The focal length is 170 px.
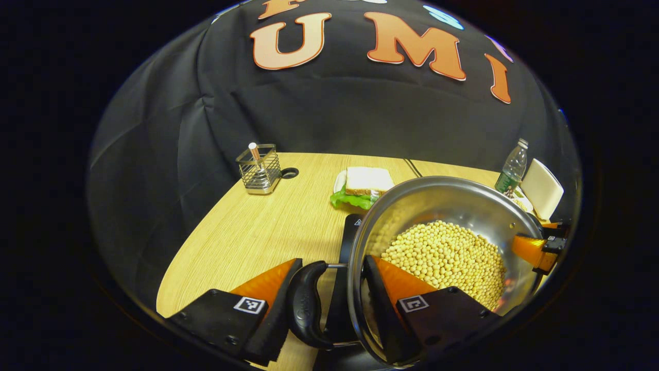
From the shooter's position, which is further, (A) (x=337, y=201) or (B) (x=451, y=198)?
(A) (x=337, y=201)

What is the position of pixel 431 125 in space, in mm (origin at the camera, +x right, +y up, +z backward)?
(363, 247, -464)

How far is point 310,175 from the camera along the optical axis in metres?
0.45

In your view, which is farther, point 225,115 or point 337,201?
point 225,115

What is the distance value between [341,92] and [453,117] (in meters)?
0.41

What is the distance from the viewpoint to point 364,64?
1.218ft

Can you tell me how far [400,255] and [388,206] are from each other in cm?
7.5

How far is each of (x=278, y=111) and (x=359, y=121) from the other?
303 mm

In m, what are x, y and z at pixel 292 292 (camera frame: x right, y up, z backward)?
(-0.024, -0.079, -0.086)

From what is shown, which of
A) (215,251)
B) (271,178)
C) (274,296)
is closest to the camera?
(274,296)

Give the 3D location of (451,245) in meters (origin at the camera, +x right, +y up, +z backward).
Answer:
(0.165, -0.089, -0.165)

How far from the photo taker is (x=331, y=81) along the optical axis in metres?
0.44

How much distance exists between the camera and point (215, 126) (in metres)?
0.53

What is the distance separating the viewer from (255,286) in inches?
3.31

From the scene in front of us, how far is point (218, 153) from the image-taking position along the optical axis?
585 millimetres

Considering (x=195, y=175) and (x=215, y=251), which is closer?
(x=215, y=251)

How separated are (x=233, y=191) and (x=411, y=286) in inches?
17.91

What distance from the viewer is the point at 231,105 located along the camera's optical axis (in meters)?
0.51

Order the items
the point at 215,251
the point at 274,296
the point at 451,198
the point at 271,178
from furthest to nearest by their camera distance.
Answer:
the point at 271,178, the point at 215,251, the point at 451,198, the point at 274,296

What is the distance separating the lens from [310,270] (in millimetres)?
114

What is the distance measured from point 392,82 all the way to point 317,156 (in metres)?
0.39

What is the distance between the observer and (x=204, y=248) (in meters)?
0.24

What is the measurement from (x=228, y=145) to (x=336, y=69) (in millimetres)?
551
